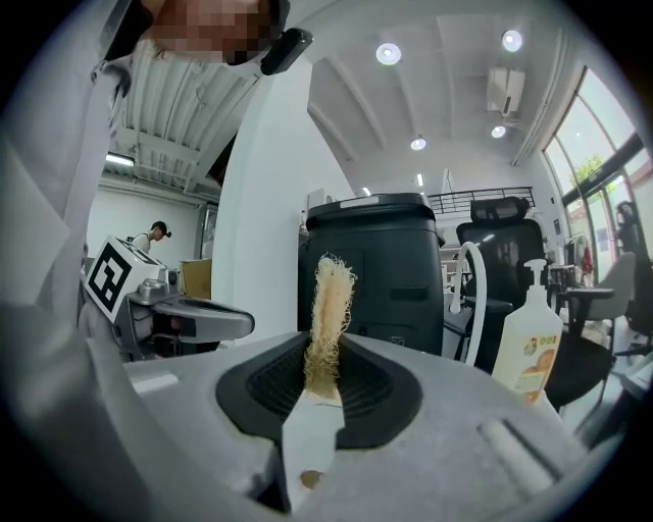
[INFO] the black bin seen at x=393, y=259 distance from viewpoint: 483 millimetres.
[INFO] more distant of pixel x=297, y=113 / pixel x=345, y=166: Pixel x=345, y=166.
[INFO] farther target (pixel x=244, y=204, pixel x=438, y=139): Pixel x=438, y=139.
[INFO] pixel x=270, y=325 observed depth: 451 millimetres.
[INFO] pixel x=334, y=216 camera range: 549 millimetres.
